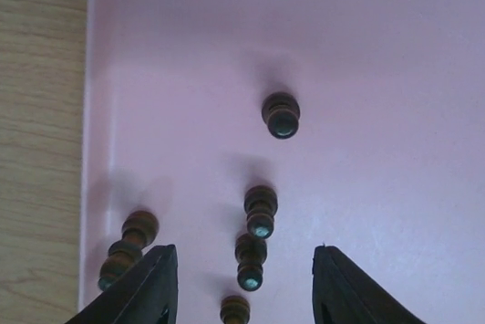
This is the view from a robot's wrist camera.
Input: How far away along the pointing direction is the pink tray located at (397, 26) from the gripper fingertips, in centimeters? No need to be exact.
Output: 7 cm.
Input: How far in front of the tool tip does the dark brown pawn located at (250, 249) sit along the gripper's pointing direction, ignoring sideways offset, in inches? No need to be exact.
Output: 2 in.
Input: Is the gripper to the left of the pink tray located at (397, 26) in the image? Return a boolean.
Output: True
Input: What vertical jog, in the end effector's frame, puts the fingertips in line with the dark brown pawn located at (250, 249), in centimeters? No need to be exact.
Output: 4 cm down.
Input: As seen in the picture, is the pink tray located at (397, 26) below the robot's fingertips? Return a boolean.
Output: False.
